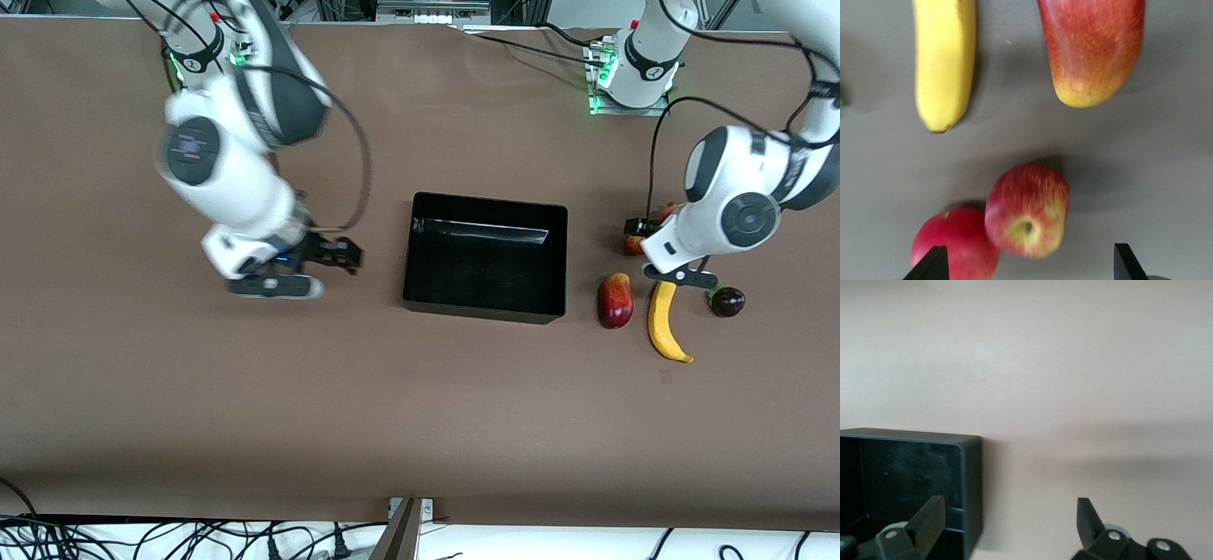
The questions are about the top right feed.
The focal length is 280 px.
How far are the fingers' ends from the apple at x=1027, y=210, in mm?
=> Around 44 millimeters, I'd say.
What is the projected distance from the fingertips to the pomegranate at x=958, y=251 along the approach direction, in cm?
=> 6.4 centimeters in the pointing direction.
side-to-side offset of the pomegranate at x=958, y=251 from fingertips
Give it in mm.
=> 66 millimeters left, approximately.
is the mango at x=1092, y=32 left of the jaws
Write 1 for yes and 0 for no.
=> 0
